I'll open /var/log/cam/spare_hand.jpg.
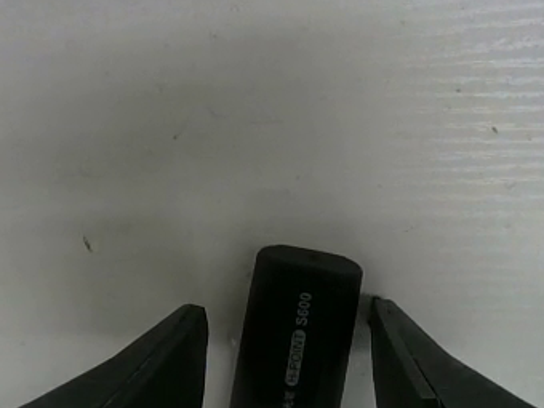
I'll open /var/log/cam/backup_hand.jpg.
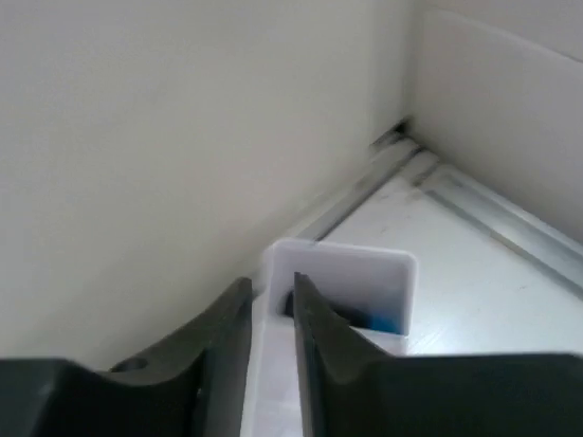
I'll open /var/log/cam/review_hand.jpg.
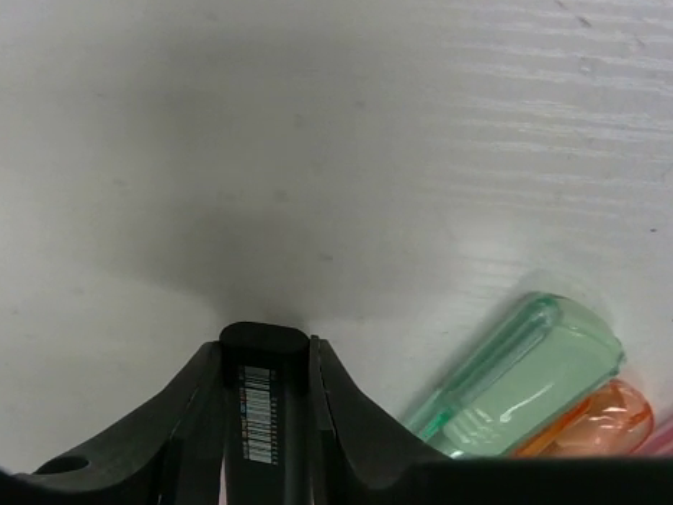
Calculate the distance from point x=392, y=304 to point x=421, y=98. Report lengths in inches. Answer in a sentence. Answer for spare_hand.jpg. The vector from point x=392, y=304 to point x=421, y=98 has a length of 1.8 inches.
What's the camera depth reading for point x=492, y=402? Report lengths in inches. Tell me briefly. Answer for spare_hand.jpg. The camera is separated from point x=492, y=402 by 3.3 inches.
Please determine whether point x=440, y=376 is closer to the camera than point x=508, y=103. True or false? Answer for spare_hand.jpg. true
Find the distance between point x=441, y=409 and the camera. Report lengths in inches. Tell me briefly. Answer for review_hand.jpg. By my estimate, point x=441, y=409 is 6.2 inches from the camera.
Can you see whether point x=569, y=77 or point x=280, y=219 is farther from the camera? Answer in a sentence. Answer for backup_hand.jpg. Between point x=569, y=77 and point x=280, y=219, the greater distance from the camera belongs to point x=280, y=219.
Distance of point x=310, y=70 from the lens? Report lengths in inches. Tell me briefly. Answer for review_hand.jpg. The camera is separated from point x=310, y=70 by 5.1 inches.
